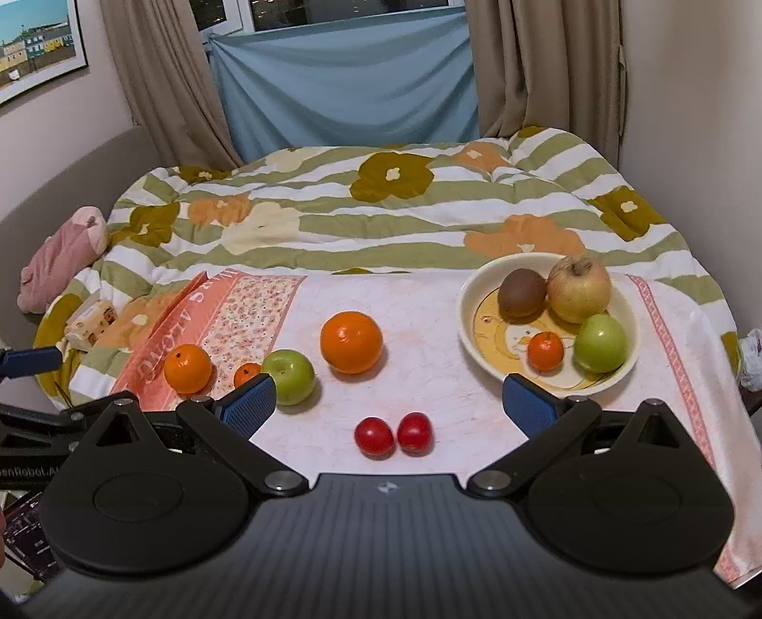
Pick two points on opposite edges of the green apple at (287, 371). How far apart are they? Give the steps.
Physical size: about 5.3 cm
Edges: (277, 350), (302, 400)
Size in pixels = sqrt((302 - 277)^2 + (400 - 350)^2) = 56 px
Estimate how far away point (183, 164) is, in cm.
143.8
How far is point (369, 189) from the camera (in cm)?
102.3
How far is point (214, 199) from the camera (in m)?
1.094
